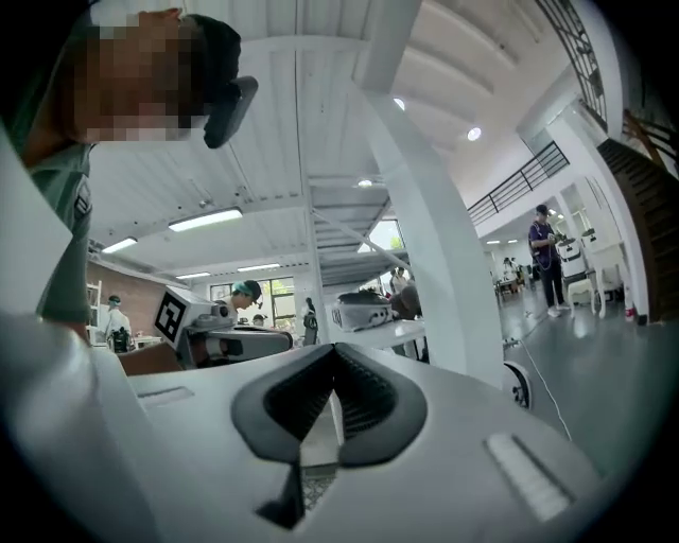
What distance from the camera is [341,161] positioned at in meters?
1.82

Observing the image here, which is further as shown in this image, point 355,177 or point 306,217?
point 355,177

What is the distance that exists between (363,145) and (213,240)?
3.42 metres

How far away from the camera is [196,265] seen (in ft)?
12.24

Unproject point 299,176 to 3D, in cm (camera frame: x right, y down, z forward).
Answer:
(-52.6, -121.5, 195.3)

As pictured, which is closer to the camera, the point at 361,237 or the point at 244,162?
the point at 361,237

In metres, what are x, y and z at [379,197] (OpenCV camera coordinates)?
(0.284, -0.488, 1.059)

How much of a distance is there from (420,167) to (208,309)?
2.919 feet

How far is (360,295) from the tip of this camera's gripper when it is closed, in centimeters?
104.8

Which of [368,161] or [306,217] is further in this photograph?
[368,161]

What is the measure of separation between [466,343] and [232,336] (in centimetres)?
66.3

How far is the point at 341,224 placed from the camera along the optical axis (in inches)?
30.26

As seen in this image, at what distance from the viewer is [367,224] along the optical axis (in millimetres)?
1423

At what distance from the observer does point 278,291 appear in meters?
5.42

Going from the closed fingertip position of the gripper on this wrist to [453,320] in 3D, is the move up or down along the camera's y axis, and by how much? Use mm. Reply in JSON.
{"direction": "down", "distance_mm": 136}

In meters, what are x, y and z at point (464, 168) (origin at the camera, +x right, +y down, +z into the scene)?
(4.523, -3.578, 4.361)

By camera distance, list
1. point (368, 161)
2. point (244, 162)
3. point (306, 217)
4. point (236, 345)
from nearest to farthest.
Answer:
point (236, 345)
point (306, 217)
point (244, 162)
point (368, 161)

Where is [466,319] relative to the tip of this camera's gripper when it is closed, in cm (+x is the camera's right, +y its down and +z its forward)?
(45.4, 13.3, 35.5)

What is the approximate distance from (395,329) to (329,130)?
1.92 metres

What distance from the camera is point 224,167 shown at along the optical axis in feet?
4.89

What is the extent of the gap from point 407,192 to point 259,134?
162.4cm

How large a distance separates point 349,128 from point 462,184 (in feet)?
19.70

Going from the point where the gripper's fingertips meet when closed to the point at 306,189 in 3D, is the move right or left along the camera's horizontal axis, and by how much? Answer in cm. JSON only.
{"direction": "left", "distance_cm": 16.6}

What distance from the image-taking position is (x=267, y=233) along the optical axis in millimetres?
3263

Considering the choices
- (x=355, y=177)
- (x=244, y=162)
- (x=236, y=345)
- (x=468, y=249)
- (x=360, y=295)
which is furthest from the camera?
(x=244, y=162)

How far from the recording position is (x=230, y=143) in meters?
1.24

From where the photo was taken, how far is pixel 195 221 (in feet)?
5.61
